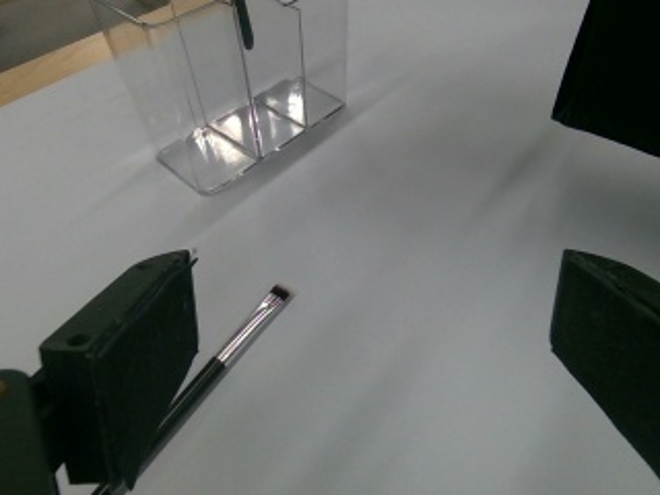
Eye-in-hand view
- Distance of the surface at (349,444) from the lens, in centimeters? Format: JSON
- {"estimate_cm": 17.7}
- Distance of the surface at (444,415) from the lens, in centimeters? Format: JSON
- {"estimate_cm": 18.3}
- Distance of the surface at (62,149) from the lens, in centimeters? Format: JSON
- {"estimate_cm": 29.7}
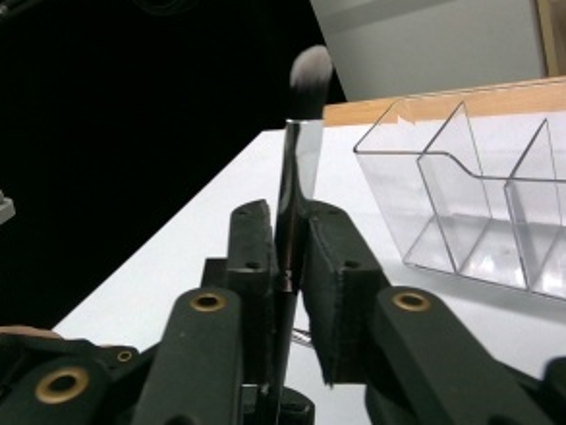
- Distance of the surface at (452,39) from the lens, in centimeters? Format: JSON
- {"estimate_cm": 143.2}
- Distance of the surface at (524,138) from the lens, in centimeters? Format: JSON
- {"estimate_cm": 25.0}
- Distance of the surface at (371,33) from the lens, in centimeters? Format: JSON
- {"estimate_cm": 157.3}
